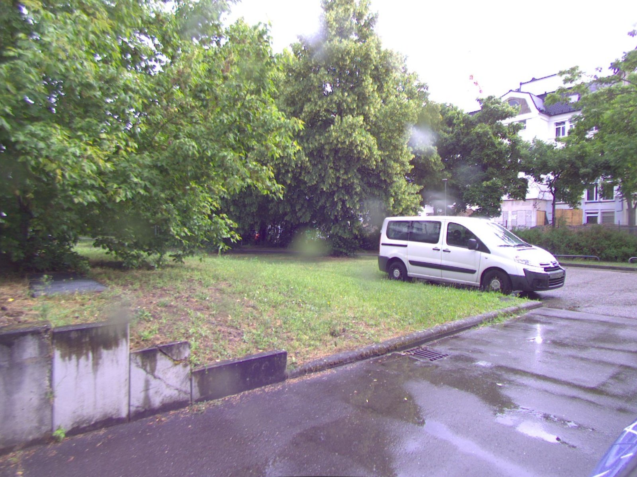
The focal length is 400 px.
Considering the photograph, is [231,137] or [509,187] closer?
[231,137]

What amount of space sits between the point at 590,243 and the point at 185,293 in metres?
22.8

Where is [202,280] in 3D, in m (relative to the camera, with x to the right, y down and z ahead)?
(-1.84, 0.64, 6.28)

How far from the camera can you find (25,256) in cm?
613

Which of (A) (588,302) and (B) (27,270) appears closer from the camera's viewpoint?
(B) (27,270)

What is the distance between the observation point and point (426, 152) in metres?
24.4

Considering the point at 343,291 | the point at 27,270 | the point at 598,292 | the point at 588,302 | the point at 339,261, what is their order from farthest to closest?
the point at 339,261 → the point at 598,292 → the point at 588,302 → the point at 343,291 → the point at 27,270

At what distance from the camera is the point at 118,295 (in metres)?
4.40

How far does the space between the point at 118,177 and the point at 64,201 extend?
66.1 inches

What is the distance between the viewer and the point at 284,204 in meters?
20.2

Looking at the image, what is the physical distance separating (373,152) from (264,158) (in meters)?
5.02

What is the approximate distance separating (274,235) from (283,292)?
26.9 metres

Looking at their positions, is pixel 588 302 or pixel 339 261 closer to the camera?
pixel 588 302

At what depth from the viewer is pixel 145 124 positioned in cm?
484

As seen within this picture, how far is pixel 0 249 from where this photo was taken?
19.6 ft

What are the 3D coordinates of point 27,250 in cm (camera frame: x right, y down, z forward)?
(-419, 16, 570)

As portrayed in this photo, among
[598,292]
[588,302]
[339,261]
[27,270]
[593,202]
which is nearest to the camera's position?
[27,270]

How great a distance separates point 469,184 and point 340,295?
20501 mm

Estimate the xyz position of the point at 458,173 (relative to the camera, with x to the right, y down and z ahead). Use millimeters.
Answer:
(9374, -4209, 26289)

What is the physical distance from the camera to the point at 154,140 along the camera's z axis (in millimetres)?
7748

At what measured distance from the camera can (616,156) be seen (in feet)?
65.2

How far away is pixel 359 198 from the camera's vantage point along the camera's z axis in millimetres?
18606

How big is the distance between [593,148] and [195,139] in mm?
26691
